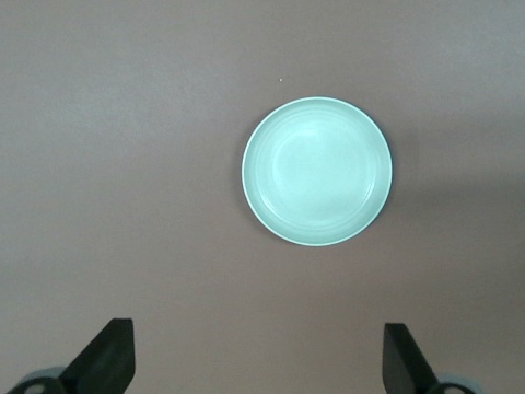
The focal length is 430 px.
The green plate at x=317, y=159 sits 53 cm from the camera.
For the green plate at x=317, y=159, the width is 18 cm.
